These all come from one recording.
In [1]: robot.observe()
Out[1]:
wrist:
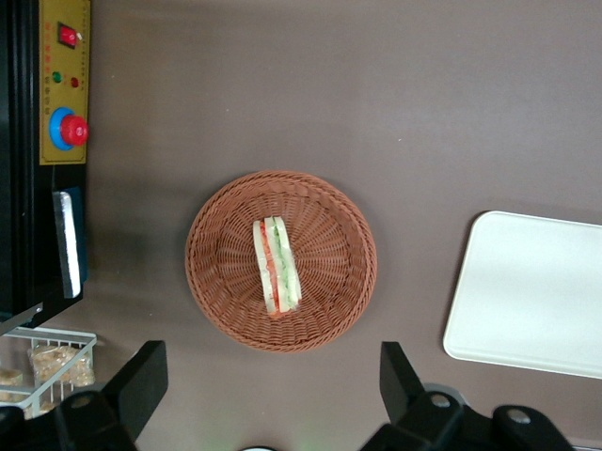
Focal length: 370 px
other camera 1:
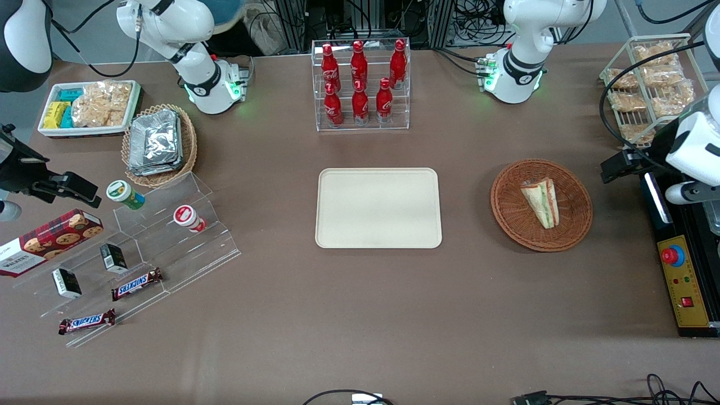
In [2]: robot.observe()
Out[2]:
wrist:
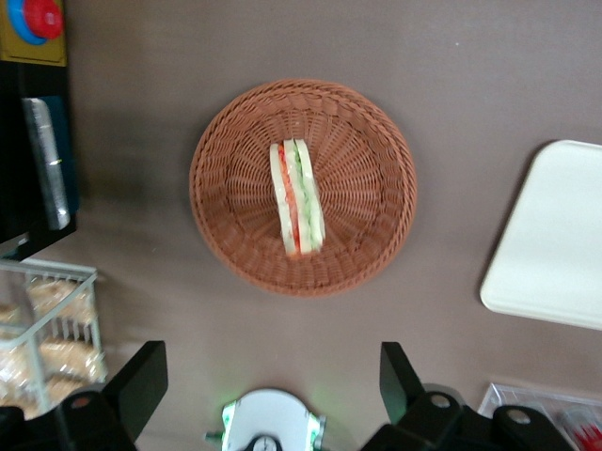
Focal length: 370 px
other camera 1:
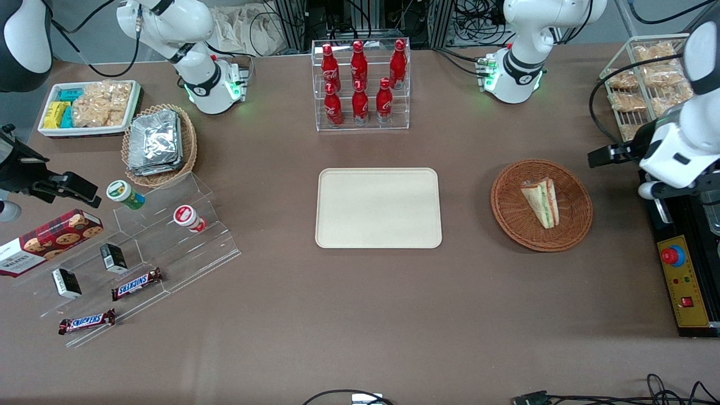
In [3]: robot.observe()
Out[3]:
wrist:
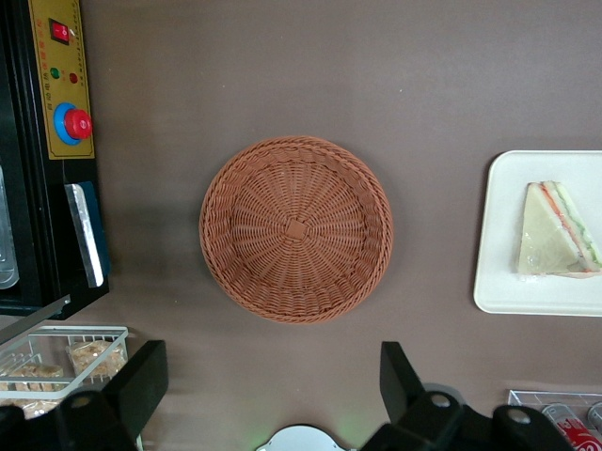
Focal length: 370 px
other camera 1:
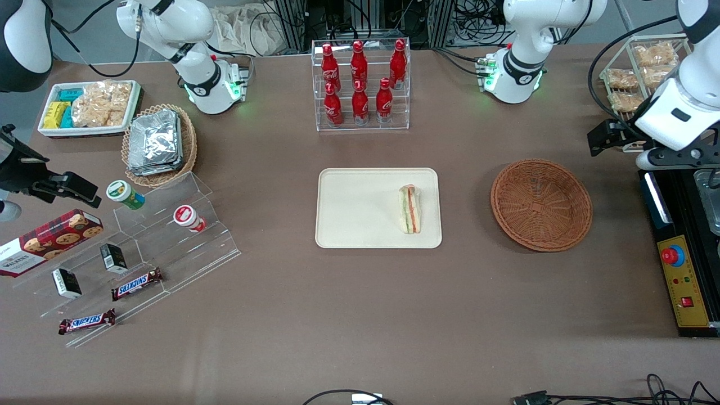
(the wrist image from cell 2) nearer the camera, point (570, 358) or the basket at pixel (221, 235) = the basket at pixel (221, 235)
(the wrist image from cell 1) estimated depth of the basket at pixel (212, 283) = 59.9 centimetres
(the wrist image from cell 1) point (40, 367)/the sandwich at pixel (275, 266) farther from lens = point (40, 367)
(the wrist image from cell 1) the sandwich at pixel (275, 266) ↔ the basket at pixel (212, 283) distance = 13.9 centimetres
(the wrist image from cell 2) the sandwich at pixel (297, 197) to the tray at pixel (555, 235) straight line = 37.6 centimetres
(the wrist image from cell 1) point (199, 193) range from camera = 59.0 centimetres
